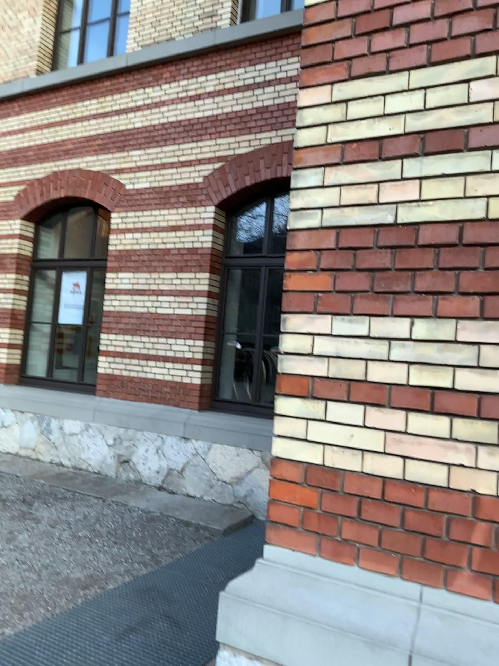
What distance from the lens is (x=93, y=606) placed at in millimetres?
3469

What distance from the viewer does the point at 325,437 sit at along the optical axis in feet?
5.79

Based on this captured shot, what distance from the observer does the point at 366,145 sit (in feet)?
5.85

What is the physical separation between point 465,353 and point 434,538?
0.54 metres

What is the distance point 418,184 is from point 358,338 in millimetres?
505

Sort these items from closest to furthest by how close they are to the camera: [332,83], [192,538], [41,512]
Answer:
[332,83] < [192,538] < [41,512]

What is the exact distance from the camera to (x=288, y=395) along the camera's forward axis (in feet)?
6.05

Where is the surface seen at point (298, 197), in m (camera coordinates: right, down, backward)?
(0.17, -0.44, -1.88)

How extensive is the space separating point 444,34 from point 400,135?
0.33 metres

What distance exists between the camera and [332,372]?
177 cm

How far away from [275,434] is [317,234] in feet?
2.26

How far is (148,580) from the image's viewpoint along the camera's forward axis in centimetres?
391

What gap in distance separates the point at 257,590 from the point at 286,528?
8.2 inches

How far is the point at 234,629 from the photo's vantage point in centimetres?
171

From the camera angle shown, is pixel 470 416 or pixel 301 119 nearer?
pixel 470 416

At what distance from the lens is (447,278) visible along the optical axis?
1.63 m

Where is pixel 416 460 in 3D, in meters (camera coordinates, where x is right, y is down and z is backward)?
(0.49, 0.40, -1.62)

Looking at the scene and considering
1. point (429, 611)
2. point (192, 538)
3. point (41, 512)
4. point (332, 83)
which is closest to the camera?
point (429, 611)

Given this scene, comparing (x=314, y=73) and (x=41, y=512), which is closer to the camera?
(x=314, y=73)

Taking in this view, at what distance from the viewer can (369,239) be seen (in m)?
1.76

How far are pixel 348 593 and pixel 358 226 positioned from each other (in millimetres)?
1132

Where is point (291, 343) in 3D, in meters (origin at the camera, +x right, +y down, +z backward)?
(0.14, 0.06, -1.85)

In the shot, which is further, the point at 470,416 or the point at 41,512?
the point at 41,512
